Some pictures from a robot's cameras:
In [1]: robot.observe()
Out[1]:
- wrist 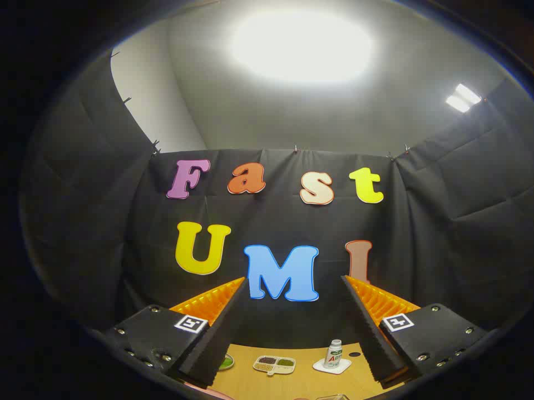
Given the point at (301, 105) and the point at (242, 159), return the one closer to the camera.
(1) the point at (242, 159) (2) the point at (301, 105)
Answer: (1)
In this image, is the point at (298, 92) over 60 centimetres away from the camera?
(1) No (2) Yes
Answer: (2)
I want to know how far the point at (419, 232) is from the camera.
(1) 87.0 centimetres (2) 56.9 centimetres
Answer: (2)
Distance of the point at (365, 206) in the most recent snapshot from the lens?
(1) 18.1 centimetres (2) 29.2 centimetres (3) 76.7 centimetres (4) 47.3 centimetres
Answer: (3)
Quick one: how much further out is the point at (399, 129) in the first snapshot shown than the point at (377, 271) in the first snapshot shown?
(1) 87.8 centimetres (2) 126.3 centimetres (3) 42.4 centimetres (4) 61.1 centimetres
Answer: (4)
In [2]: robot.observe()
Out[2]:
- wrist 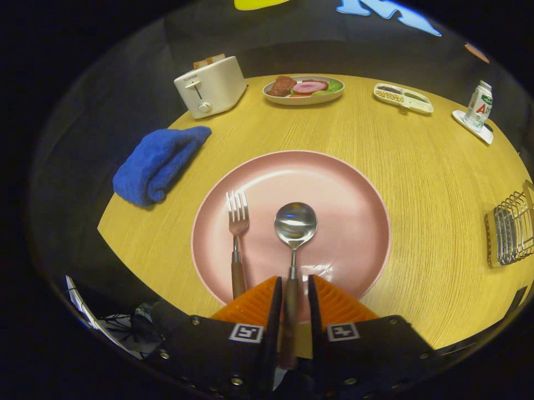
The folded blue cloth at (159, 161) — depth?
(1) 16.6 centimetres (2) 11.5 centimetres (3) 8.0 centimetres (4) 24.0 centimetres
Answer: (4)
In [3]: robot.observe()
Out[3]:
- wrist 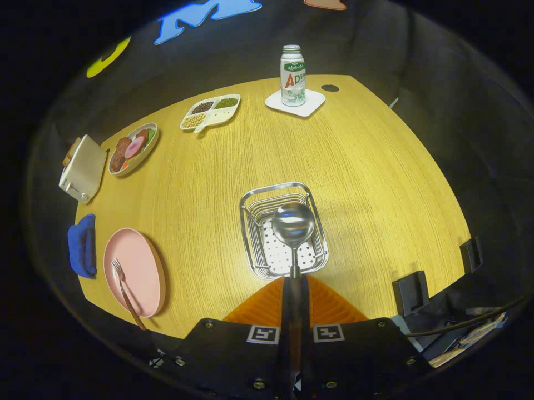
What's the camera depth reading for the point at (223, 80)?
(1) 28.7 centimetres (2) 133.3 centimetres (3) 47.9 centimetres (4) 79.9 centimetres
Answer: (3)
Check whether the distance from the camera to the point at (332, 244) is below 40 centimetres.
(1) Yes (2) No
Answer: (1)
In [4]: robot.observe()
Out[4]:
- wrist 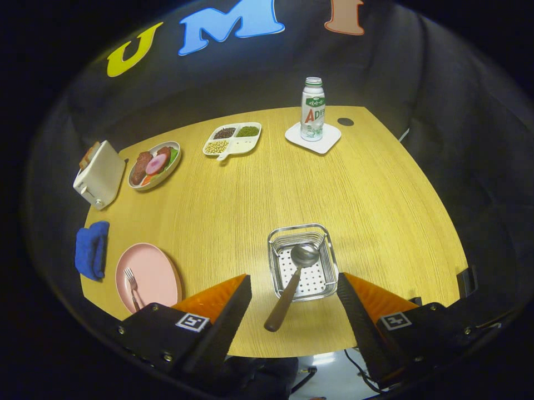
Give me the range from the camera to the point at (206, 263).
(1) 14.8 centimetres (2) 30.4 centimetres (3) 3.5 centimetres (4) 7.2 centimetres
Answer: (2)
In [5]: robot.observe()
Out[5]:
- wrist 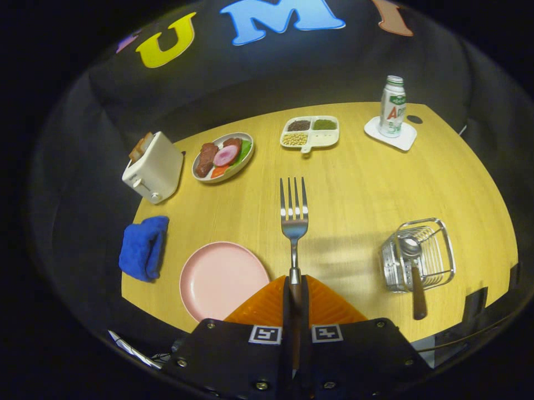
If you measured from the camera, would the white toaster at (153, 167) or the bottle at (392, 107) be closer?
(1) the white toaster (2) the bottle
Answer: (2)
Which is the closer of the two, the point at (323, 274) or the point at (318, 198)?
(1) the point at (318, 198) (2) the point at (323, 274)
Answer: (2)
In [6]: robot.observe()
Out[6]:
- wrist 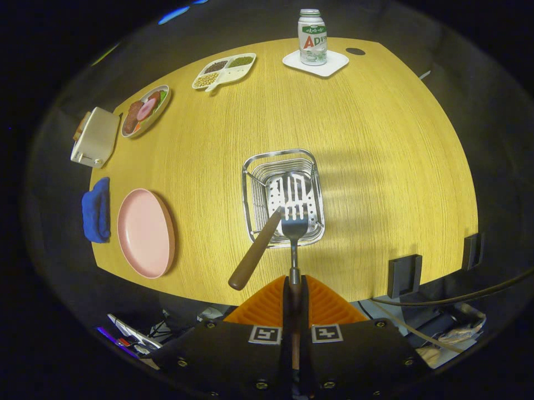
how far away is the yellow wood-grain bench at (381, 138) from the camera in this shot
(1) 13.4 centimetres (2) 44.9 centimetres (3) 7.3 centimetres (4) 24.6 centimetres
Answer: (4)
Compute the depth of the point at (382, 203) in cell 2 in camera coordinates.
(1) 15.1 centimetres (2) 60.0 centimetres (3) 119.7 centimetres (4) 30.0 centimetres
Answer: (1)
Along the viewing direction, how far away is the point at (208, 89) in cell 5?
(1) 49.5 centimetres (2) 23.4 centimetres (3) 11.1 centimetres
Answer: (1)
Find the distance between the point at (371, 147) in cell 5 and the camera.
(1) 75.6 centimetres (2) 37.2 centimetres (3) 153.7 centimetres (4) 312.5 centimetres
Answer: (2)
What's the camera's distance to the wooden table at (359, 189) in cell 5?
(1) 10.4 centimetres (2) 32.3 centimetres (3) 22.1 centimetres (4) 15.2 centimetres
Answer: (2)
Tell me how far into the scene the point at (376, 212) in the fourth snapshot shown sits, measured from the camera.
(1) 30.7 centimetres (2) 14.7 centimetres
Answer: (1)
